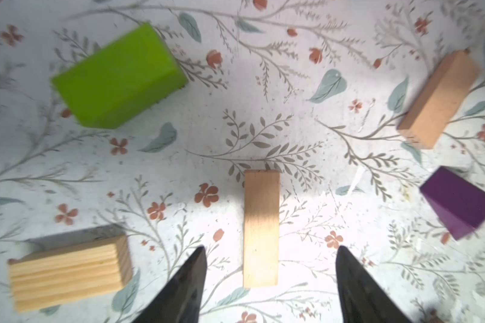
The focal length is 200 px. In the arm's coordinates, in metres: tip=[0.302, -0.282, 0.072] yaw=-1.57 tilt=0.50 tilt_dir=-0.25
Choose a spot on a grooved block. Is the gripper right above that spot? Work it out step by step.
Grooved block: pixel (72, 273)
Spot straight below the gripper: (259, 222)
Offset right in the image ≈ -0.117 m
Offset up in the image ≈ -0.024 m
Image right, in the arm's axes = (cos(yaw), sin(yaw)) = (cos(-1.57), sin(-1.57)) = (0.001, -1.000)
Image up, in the arm's axes = (-sin(yaw), cos(yaw)) = (1.000, 0.001)
Move = offset right × image right + offset up × image up = -0.117 × (0.001, -1.000) + (-0.024) × (1.000, 0.001) = (-0.024, 0.117) m
New position = tip + move = (0.302, -0.282) + (-0.024, 0.117) = (0.278, -0.165) m
Distance to move = √((-0.024)² + 0.117²) = 0.119 m
Lined up (within 0.02 m)? 0.119 ≥ 0.02, so no
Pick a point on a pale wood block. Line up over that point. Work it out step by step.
Pale wood block: pixel (261, 181)
Spot straight below the gripper: (259, 222)
Offset right in the image ≈ 0.001 m
Offset up in the image ≈ 0.027 m
Image right, in the arm's axes = (cos(yaw), sin(yaw)) = (cos(-1.57), sin(-1.57)) = (0.001, -1.000)
Image up, in the arm's axes = (-sin(yaw), cos(yaw)) = (1.000, 0.001)
Move = offset right × image right + offset up × image up = 0.001 × (0.001, -1.000) + 0.027 × (1.000, 0.001) = (0.027, -0.001) m
New position = tip + move = (0.302, -0.282) + (0.027, -0.001) = (0.329, -0.283) m
Distance to move = √(0.027² + (-0.001)²) = 0.027 m
Lined up already (within 0.02 m)? 0.027 ≥ 0.02, so no
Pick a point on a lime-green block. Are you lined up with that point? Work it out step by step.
Lime-green block: pixel (130, 73)
Spot straight below the gripper: (259, 222)
Offset right in the image ≈ -0.075 m
Offset up in the image ≈ 0.089 m
Image right, in the arm's axes = (cos(yaw), sin(yaw)) = (cos(-1.57), sin(-1.57)) = (0.001, -1.000)
Image up, in the arm's axes = (-sin(yaw), cos(yaw)) = (1.000, 0.001)
Move = offset right × image right + offset up × image up = -0.075 × (0.001, -1.000) + 0.089 × (1.000, 0.001) = (0.089, 0.075) m
New position = tip + move = (0.302, -0.282) + (0.089, 0.075) = (0.391, -0.207) m
Distance to move = √(0.089² + 0.075²) = 0.116 m
Lined up (within 0.02 m)? 0.116 ≥ 0.02, so no
